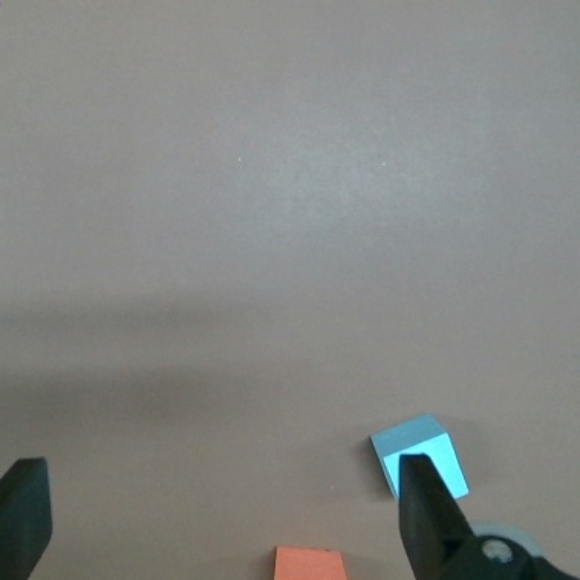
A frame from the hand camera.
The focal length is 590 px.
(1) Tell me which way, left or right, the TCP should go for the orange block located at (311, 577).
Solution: Right
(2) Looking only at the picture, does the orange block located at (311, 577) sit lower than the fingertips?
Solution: Yes
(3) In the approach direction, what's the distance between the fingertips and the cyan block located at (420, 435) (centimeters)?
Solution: 35.2 cm
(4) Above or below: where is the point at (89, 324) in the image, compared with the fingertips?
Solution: Above
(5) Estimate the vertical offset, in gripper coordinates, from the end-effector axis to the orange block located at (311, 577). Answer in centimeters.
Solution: Down: 27.9 cm
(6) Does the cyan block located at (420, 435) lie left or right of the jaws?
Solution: Right
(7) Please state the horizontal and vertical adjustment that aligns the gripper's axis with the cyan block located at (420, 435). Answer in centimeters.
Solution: Right: 15.3 cm, down: 15.2 cm
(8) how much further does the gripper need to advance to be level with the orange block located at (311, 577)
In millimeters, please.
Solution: 336 mm
